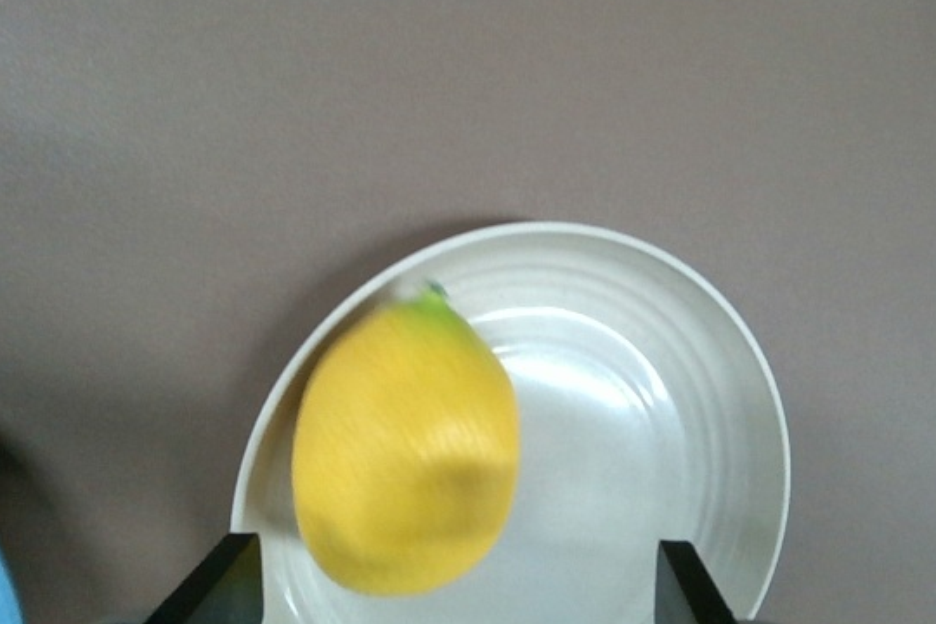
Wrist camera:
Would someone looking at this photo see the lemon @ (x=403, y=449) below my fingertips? no
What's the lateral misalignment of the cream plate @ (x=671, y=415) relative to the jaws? right: 7.3 cm
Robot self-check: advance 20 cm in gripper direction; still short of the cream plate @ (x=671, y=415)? no
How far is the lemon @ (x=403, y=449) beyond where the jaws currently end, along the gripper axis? 1.0 cm
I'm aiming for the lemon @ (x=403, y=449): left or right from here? left
